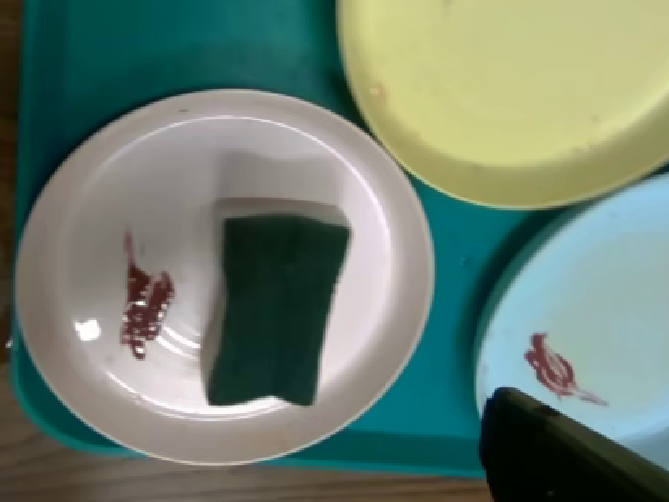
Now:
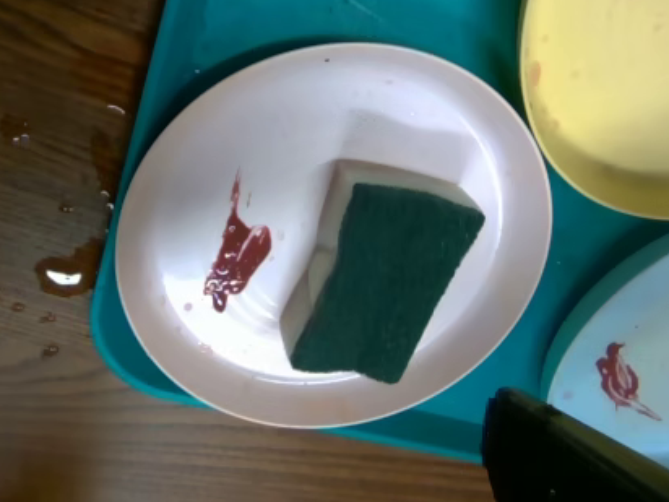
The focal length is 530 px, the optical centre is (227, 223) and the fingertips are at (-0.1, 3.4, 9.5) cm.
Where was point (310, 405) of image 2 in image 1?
[248, 438]
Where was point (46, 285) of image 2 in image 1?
out of view
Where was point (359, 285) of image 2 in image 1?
[252, 314]
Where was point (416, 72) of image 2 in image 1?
[269, 109]
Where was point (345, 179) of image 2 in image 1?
[220, 218]
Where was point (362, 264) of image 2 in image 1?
[251, 295]
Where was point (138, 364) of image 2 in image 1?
[68, 424]
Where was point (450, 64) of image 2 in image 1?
[293, 98]
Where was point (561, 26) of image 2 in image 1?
[393, 48]
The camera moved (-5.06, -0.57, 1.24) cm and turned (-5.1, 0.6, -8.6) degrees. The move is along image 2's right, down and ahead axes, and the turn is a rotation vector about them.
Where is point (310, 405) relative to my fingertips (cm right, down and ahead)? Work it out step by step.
Same point in image 1: (248, 438)
Lens distortion: small
With the camera's turn undone = (248, 438) rotated by (5.1, -0.6, 8.6) degrees = (214, 385)
Disparity in x = 214 - 310 = -96 px
Pixels from centre = 214 - 227 = -13 px
Depth = (focal length × move right - pixels from centre × move ahead) / disparity = (530 × (-5.06) - (-13) × 1.24) / (-96) = (-2681.8 - (-16.12)) / (-96) = -2665.68 / (-96) = 27.8 cm
Right of the camera = (x - centre x) × depth / focal length = (310 - 227) × 27.8 / 530 = 4.4 cm
Down from the camera = (y - centre y) × depth / focal length = (405 - 223) × 27.8 / 530 = 9.5 cm
From the fingertips = (right, down, depth) - fingertips = (4.4, 9.5, 27.8) - (-0.1, 3.4, 9.5) = (4.5, 6.1, 18.3) cm
Between the fingers? no
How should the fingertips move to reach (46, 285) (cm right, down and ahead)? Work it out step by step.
Same point in image 1: out of view, so can't triangulate
Estimated depth ≈ 25.2 cm
Right of the camera = (x - centre x) × depth / focal length = (46 - 227) × 25.2 / 530 = -8.6 cm
Down from the camera = (y - centre y) × depth / focal length = (285 - 223) × 25.2 / 530 = 2.9 cm
From the fingertips = (right, down, depth) - fingertips = (-8.6, 2.9, 25.2) - (-0.1, 3.4, 9.5) = (-8.5, -0.5, 15.7) cm
Between the fingers? no
